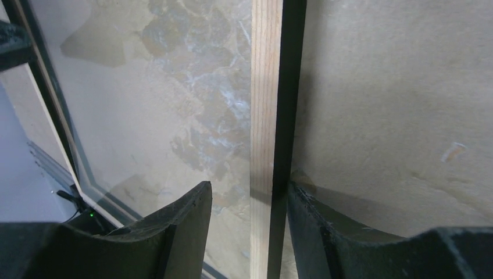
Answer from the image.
Does the pane at <149, 57> appear on the left or right relative to the tool tip?
Answer: Confirmed: left.
gripper pushed 4.7 centimetres where it points... still short of the pane at <149, 57>? Reply YES or NO.
Answer: YES
